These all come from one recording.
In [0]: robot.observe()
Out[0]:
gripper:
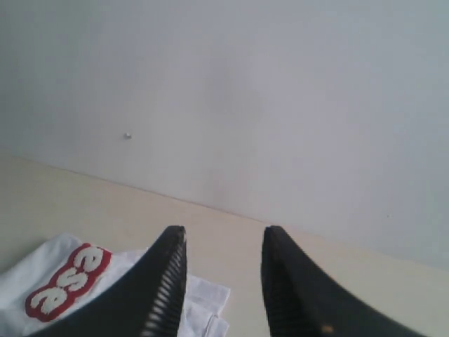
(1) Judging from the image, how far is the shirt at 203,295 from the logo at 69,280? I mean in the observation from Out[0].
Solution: 19.2 cm
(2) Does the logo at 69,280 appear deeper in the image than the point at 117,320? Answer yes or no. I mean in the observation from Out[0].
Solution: yes
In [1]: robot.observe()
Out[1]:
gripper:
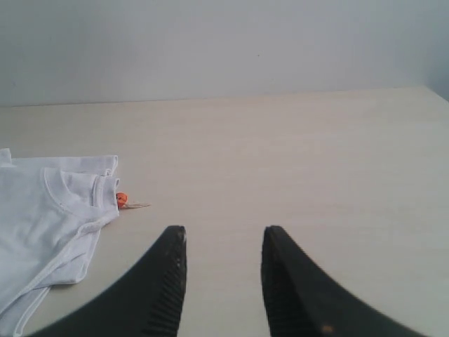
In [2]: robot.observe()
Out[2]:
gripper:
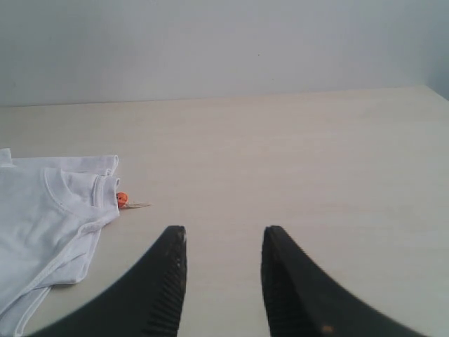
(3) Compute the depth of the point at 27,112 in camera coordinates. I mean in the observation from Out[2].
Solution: 64.9 cm
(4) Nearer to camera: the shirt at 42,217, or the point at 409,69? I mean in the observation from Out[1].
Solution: the shirt at 42,217
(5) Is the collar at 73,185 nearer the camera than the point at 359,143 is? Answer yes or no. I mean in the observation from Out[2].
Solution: yes
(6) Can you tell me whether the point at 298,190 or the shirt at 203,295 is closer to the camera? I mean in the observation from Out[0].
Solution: the shirt at 203,295
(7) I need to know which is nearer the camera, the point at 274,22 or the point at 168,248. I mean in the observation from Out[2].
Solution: the point at 168,248
